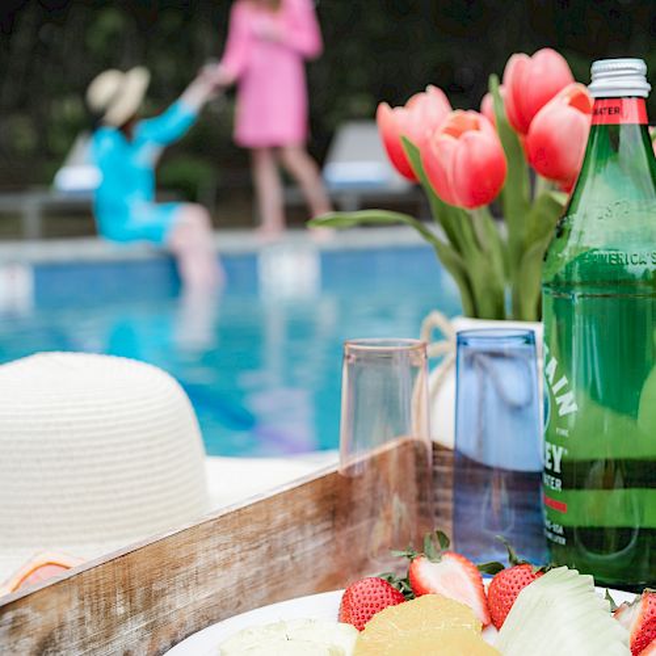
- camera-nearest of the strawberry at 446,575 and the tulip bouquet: the strawberry
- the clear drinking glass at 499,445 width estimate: 51 mm
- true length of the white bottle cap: 31 mm
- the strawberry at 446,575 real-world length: 54 mm
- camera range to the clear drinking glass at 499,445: 1133 mm
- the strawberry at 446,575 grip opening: 31 mm
